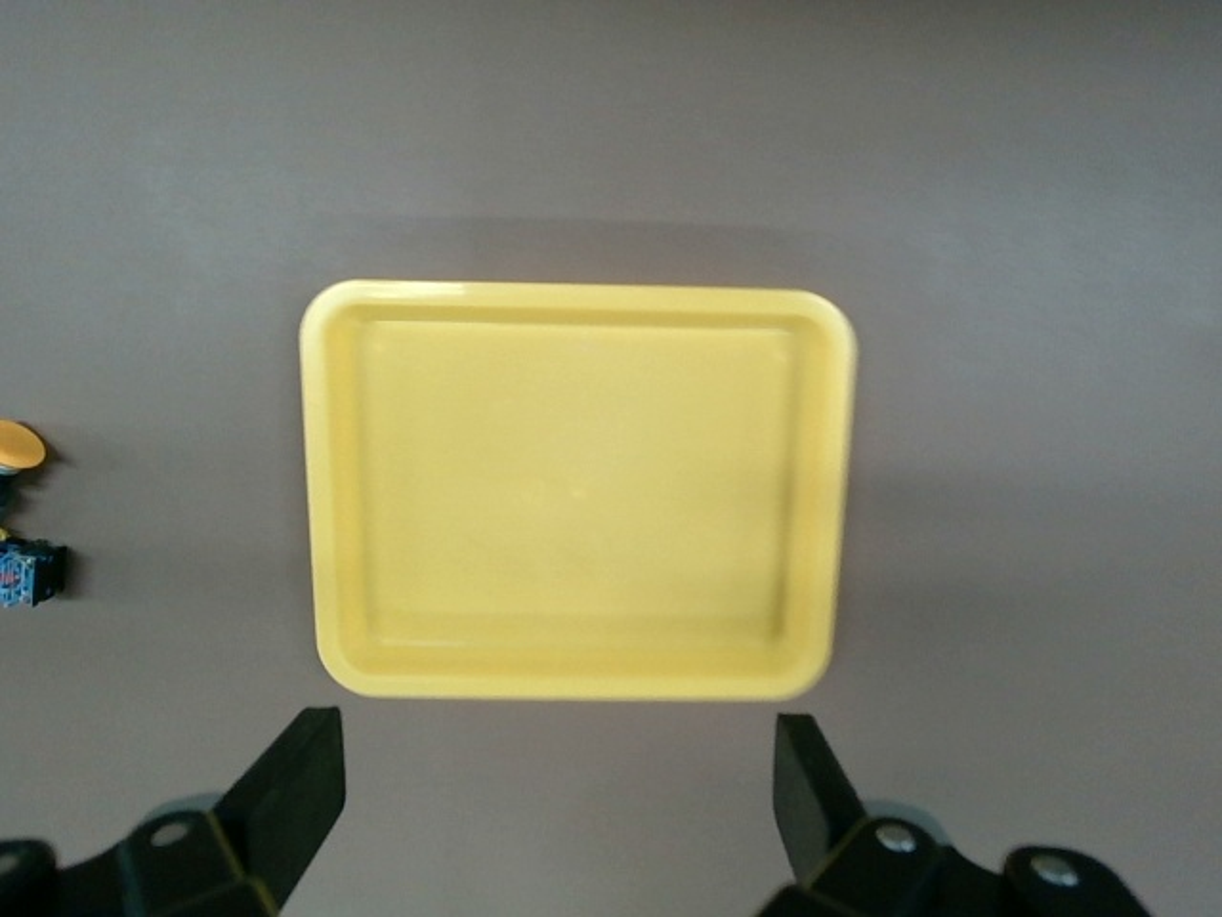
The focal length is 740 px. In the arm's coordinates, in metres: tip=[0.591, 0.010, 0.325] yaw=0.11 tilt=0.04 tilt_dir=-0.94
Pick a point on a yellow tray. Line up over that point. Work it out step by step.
Yellow tray: at (579, 486)
Where the gripper would land: (585, 480)
Error right in the image ≈ -0.004 m
Error up in the image ≈ -0.005 m
Image right, in the arm's axes = (cos(yaw), sin(yaw)) = (cos(0.11), sin(0.11)) = (0.994, 0.110)
Image up, in the arm's axes = (-sin(yaw), cos(yaw)) = (-0.110, 0.994)
Move = error right × image right + error up × image up = -0.004 × (0.994, 0.110) + (-0.005) × (-0.110, 0.994) = (-0.003, -0.005) m
Target = tip + move = (0.591, 0.010) + (-0.003, -0.005) = (0.588, 0.005) m
Length of the move = √((-0.003)² + (-0.005)²) = 0.006 m
Lined up before the move (within 0.02 m)? 0.006 < 0.02, so yes
